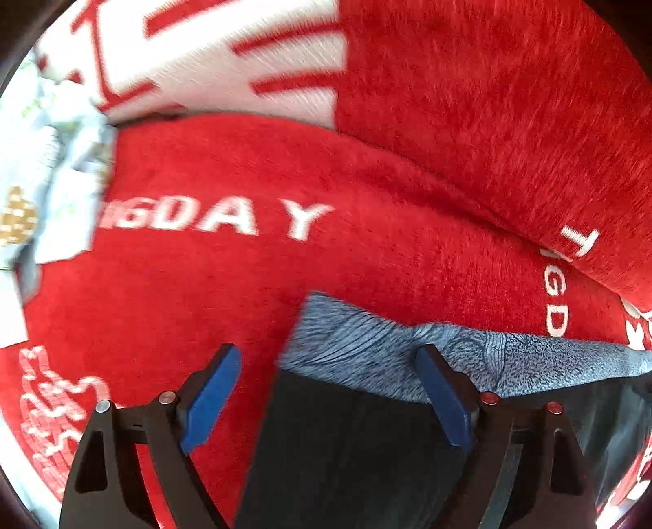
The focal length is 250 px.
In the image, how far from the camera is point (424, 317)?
14.4 cm

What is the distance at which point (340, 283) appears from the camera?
148 mm

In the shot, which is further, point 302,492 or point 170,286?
point 170,286

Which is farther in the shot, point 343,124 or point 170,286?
point 343,124

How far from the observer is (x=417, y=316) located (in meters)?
0.144

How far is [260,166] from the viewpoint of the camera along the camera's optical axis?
6.45 inches

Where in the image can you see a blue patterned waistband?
[366,346]

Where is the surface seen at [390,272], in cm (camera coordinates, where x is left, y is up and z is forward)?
(-3.9, 0.3, 15.2)

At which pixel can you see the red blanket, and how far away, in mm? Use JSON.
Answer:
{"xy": [244, 285], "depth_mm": 142}

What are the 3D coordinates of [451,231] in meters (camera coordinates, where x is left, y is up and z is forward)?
(-0.089, 0.033, 0.163)

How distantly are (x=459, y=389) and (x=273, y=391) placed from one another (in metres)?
0.094

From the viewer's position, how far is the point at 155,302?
5.19 inches

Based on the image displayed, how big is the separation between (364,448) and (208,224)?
163 mm

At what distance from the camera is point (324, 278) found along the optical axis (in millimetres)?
148

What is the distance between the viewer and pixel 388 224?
0.528 feet

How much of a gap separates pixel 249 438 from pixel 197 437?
0.204 feet

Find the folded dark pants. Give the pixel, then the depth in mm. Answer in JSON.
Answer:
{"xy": [346, 447], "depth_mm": 111}

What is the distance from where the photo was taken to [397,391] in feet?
0.403

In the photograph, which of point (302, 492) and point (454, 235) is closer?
point (302, 492)

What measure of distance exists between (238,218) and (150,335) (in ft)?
0.310
